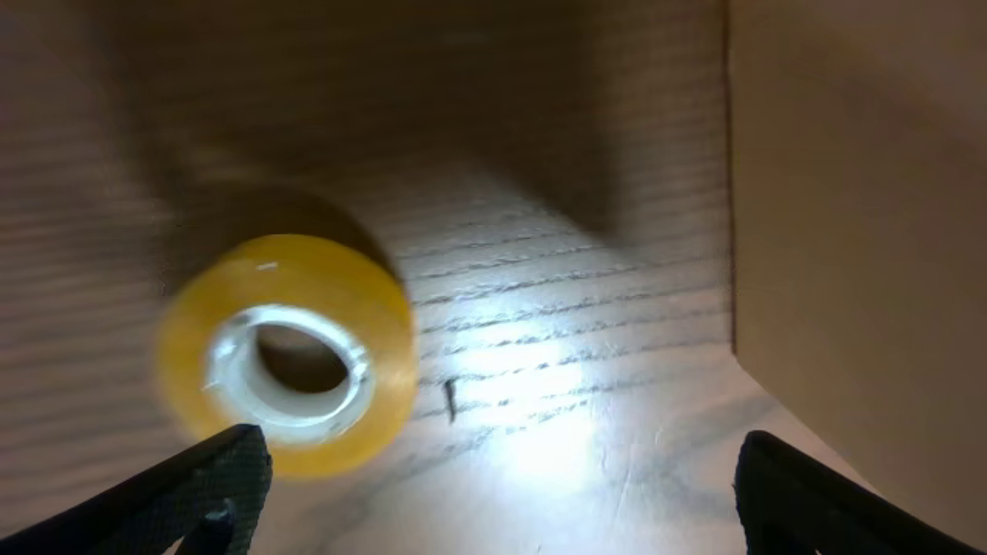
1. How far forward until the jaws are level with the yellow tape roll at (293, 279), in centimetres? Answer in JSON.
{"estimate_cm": 1.8}
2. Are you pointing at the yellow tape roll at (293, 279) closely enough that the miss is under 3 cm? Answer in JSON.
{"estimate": false}
